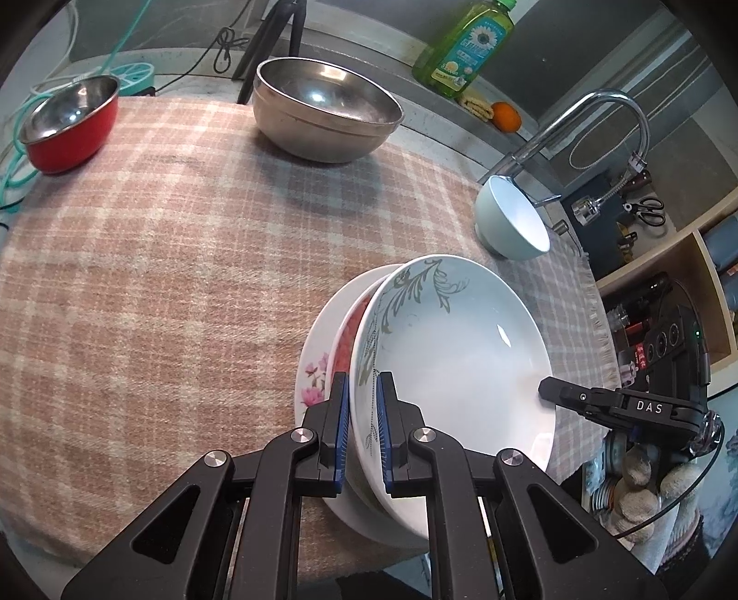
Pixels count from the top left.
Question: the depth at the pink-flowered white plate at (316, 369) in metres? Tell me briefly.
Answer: Looks like 0.148 m.

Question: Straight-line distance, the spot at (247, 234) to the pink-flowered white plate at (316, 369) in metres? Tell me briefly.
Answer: 0.108 m or so.

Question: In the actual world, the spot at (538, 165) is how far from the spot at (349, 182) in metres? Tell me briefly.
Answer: Around 0.553 m.

